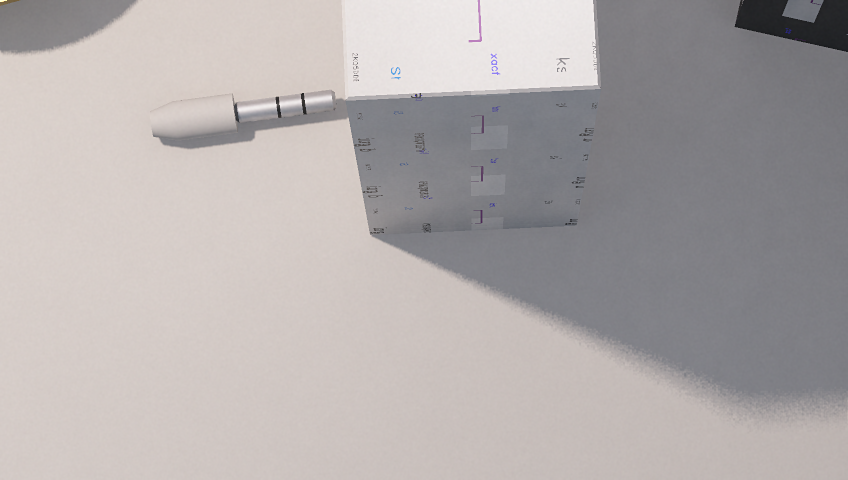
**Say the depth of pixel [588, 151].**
74.8 cm.

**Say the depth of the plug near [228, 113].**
84.2 cm.

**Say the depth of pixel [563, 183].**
78.6 cm.

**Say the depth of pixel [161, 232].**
84.7 cm.

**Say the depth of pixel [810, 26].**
83.7 cm.

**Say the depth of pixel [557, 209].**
82.0 cm.

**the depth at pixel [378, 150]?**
73.6 cm.

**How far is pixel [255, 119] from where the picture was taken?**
84.6 cm.

